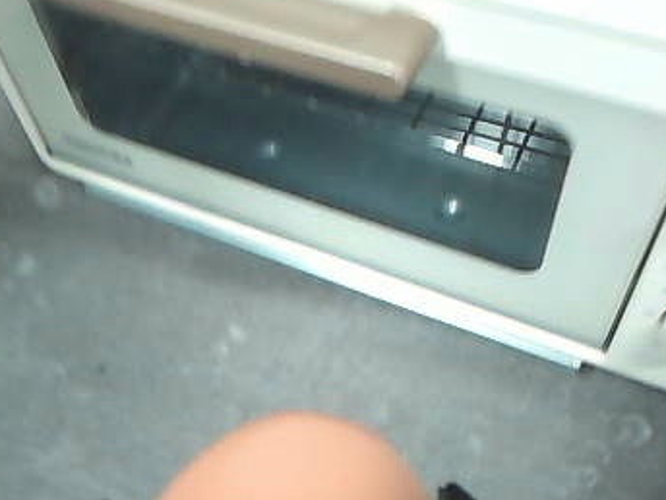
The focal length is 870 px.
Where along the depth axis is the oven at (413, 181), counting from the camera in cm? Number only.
45.0

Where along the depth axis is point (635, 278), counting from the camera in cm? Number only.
33.0

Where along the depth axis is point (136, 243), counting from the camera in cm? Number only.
46.0

